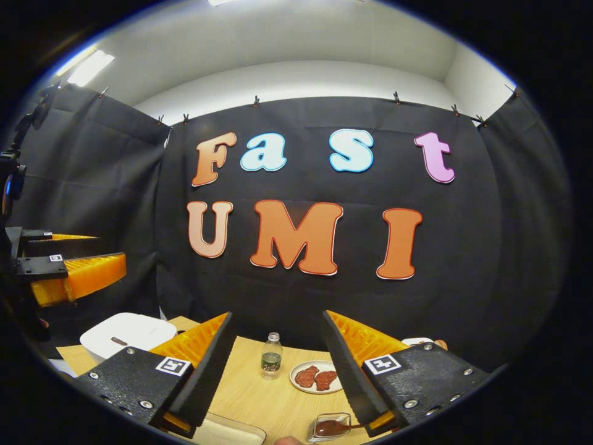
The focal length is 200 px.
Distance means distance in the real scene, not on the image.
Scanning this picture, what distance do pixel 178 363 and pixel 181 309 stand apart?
122.3 centimetres

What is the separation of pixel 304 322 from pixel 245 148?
95.6cm

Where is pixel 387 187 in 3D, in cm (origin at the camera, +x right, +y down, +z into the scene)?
(36.8, -15.8, 72.8)

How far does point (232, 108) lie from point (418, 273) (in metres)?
1.359

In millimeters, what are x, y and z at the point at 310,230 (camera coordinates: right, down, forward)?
(54, 36, 760)

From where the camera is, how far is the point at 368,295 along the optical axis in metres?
0.705

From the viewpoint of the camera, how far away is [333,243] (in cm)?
74.6

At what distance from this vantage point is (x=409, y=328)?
2.112ft

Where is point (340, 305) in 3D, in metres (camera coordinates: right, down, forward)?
(0.185, 0.372, 0.722)

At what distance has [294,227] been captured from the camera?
776 millimetres

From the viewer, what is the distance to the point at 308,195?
2.575ft

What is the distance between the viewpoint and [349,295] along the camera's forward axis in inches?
28.33

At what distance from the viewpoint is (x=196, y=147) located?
977 mm

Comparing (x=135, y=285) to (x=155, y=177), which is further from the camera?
(x=155, y=177)

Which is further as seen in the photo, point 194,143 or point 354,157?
point 194,143

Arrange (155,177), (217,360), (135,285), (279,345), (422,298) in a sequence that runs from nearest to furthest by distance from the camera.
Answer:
1. (217,360)
2. (279,345)
3. (422,298)
4. (135,285)
5. (155,177)

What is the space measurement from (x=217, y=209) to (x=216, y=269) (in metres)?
0.320

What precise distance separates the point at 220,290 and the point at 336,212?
663mm

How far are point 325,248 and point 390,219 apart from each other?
28.6cm

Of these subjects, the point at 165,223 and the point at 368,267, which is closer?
the point at 368,267

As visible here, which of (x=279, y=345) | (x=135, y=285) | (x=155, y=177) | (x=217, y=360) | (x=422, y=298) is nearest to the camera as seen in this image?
(x=217, y=360)

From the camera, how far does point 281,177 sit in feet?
2.697

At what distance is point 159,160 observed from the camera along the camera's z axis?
1.042 metres
